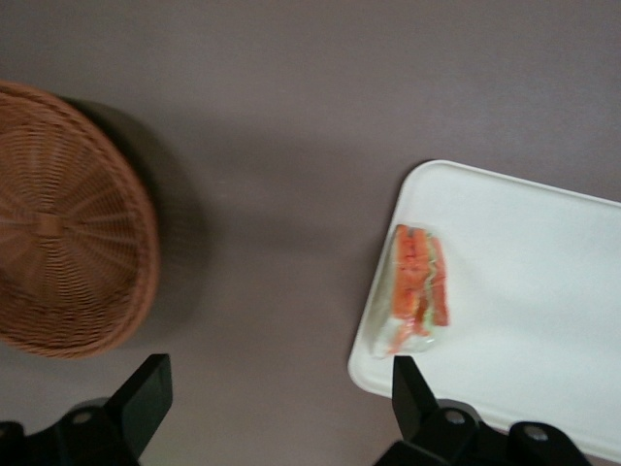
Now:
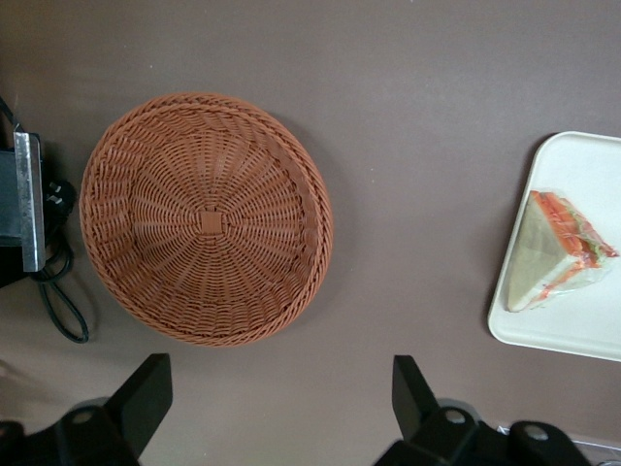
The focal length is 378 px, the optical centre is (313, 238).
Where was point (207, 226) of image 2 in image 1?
[45, 228]
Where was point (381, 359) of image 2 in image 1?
[240, 388]
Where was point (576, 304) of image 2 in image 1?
[452, 357]
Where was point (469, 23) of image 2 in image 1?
[329, 18]
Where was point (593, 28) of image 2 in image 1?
[476, 36]
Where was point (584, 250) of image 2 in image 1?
[415, 313]
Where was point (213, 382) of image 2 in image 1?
[72, 388]
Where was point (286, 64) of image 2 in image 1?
[125, 53]
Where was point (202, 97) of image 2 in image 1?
[3, 85]
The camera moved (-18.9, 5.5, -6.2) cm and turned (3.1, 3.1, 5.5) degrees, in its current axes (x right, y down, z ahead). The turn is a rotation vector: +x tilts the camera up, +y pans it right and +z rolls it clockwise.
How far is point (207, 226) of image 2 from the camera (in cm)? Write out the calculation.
In image 1: (45, 228)
Lens distortion: small
With the camera's turn undone = (45, 228) rotated by (-3.1, -3.1, -5.5) degrees = (14, 276)
Shift in x = 14 − 207 = -193 px
Pixels from centre = 14 − 313 = -299 px
Depth = (focal length × move right − pixels from centre × move ahead) ÷ shift = (378 × (-18.9) − (-299) × (-6.2)) ÷ (-193) = (-7144.2 − 1853.8) ÷ (-193) = -8998 ÷ (-193) = 46.6 cm
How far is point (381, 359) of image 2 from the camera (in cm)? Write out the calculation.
In image 1: (240, 388)
Lens distortion: small
With the camera's turn undone = (240, 388) rotated by (-3.1, -3.1, -5.5) degrees = (233, 422)
Shift in x = 233 − 381 = -148 px
Pixels from centre = 233 − 313 = -80 px
Depth = (focal length × move right − pixels from centre × move ahead) ÷ shift = (378 × (-18.9) − (-80) × (-6.2)) ÷ (-148) = (-7144.2 − 496) ÷ (-148) = -7640.2 ÷ (-148) = 51.6 cm
